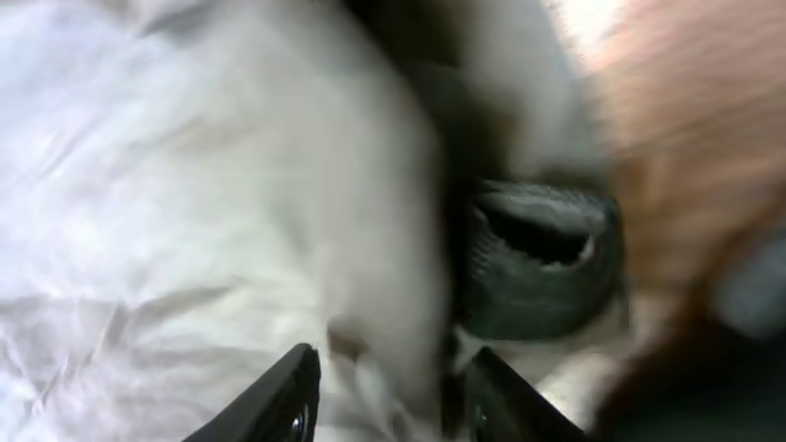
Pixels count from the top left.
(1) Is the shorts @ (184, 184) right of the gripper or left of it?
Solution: left
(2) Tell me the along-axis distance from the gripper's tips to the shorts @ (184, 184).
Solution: approximately 3.0 inches
